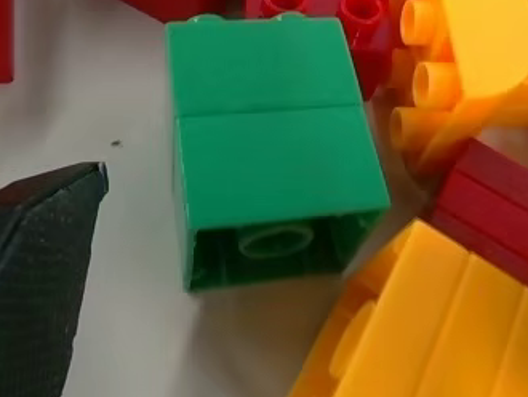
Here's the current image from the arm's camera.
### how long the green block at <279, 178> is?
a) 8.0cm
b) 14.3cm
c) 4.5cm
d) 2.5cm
c

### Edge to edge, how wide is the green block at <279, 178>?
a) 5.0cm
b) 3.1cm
b

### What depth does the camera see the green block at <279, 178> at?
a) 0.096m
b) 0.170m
a

